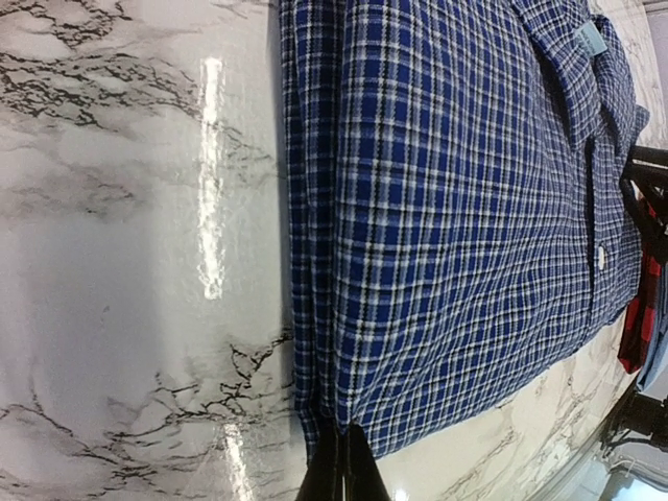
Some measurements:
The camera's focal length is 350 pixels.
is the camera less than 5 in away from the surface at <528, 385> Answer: no
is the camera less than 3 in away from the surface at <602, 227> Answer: no
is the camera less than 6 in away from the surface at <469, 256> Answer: yes
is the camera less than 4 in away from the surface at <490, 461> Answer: no
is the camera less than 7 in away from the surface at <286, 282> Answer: yes
